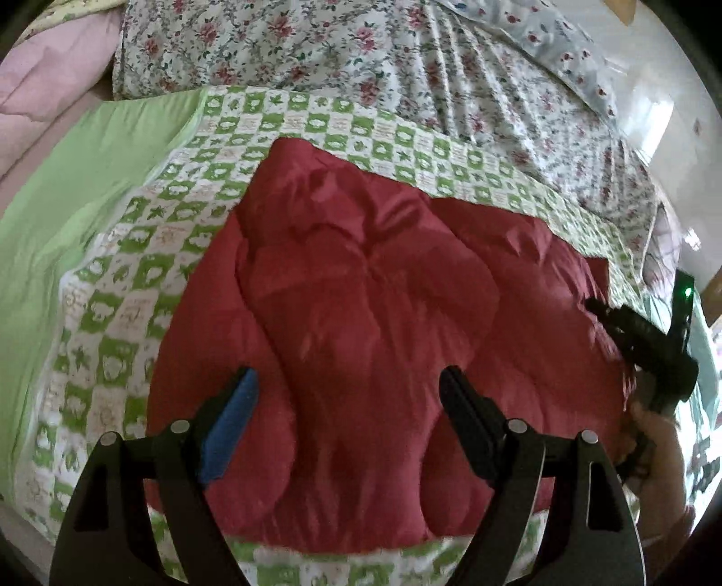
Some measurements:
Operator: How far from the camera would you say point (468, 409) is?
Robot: About 8 cm.
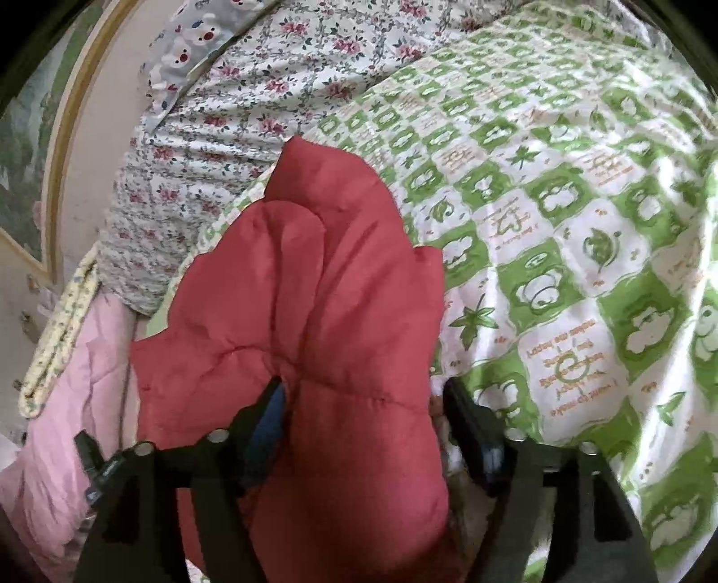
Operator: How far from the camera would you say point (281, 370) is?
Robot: About 12 cm.
